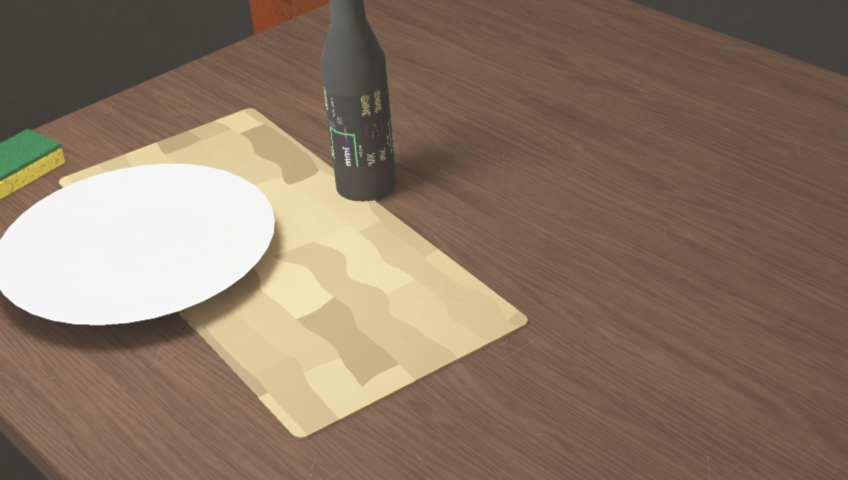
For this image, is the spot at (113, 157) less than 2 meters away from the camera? yes
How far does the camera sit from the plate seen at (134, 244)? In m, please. 1.22 meters
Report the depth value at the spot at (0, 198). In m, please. 1.31 meters
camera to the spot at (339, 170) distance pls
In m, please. 1.25 meters
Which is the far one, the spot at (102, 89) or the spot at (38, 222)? the spot at (102, 89)
